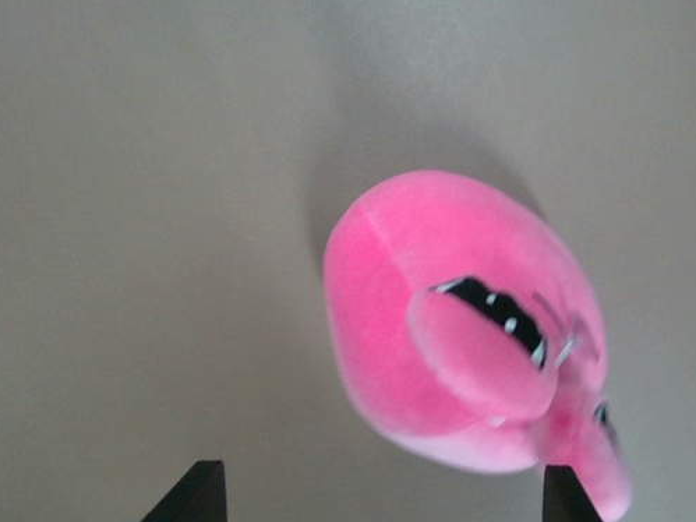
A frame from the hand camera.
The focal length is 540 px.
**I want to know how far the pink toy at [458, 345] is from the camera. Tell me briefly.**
17.3 centimeters, roughly.

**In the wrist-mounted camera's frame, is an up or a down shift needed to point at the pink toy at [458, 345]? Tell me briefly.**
Go up.

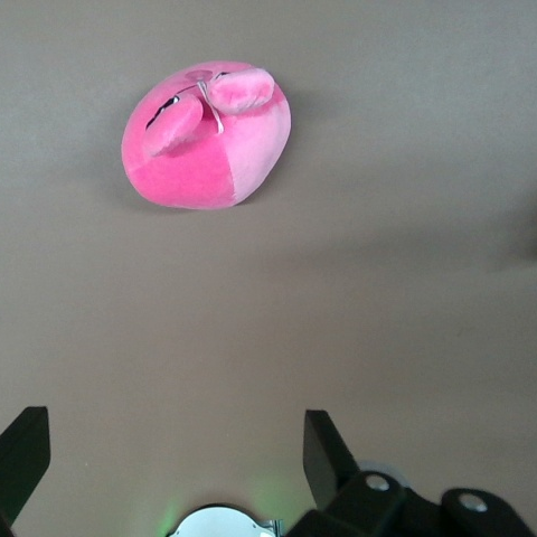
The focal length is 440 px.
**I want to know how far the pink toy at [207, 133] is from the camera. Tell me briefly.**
37.1 centimeters, roughly.

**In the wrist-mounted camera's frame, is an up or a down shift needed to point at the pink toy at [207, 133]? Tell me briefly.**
Go up.

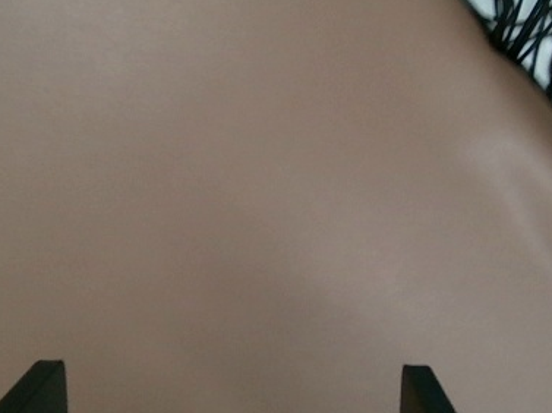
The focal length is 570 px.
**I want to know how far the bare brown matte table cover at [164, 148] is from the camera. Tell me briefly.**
55.3 centimeters, roughly.

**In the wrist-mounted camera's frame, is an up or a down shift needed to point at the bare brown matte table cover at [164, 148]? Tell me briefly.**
Go up.

